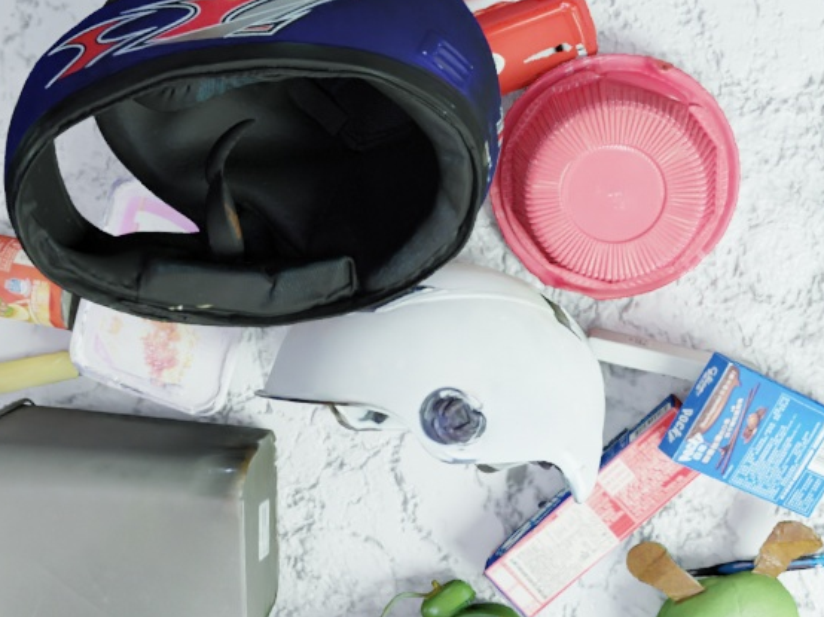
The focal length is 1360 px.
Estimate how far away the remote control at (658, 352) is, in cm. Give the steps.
Edge pixels: (587, 338), (708, 363)
Physical size across the line of sight ≈ 9.6 cm
Size in the image = √((708 − 587)² + (363 − 338)²) = 124 px
Distance = focal length × physical size / size in the image = 1360 × 9.6 / 124 = 105.3 cm
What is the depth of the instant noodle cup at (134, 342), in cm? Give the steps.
Edge pixels: (185, 217), (132, 394)
Physical size across the line of sight ≈ 15.0 cm
Size in the image = √((185 − 132)² + (394 − 217)²) = 185 px
Distance = focal length × physical size / size in the image = 1360 × 15.0 / 185 = 110.3 cm
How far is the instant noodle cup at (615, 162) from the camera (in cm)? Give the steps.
Edge pixels: (493, 178), (740, 178)
Physical size across the line of sight ≈ 18.5 cm
Size in the image = 740 − 493 = 247 px
Distance = focal length × physical size / size in the image = 1360 × 18.5 / 247 = 101.9 cm
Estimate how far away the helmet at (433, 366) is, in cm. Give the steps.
Edge pixels: (274, 346), (603, 445)
Physical size across the line of sight ≈ 25.2 cm
Size in the image = √((603 − 274)² + (445 − 346)²) = 344 px
Distance = focal length × physical size / size in the image = 1360 × 25.2 / 344 = 99.6 cm
